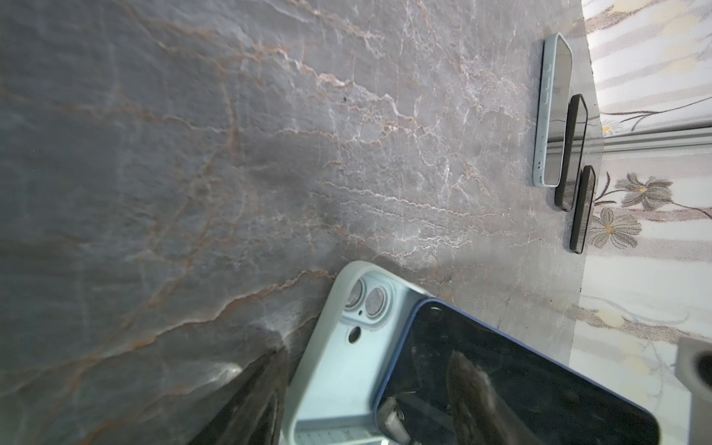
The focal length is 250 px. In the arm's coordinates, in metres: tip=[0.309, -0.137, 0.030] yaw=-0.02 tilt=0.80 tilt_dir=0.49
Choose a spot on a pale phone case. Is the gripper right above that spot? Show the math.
Pale phone case: pixel (342, 366)
Spot straight below the gripper: (333, 341)
Gap right in the picture ≈ 0.007 m
Gap up in the picture ≈ -0.017 m
Picture right, in the arm's axes = (cos(yaw), sin(yaw)) = (cos(-0.02), sin(-0.02)) = (1.000, -0.020)
Picture up, in the arm's axes = (-sin(yaw), cos(yaw)) = (0.020, 1.000)
Move = gap right * picture right + gap up * picture up = 0.007 * (1.000, -0.020) + (-0.017) * (0.020, 1.000) = (0.007, -0.017) m
Target = tip + move = (0.309, -0.137) + (0.007, -0.017) = (0.316, -0.154) m
Distance to move = sqrt(0.007^2 + (-0.017)^2) = 0.018 m
Lined up (within 0.02 m)? 0.018 < 0.02, so yes
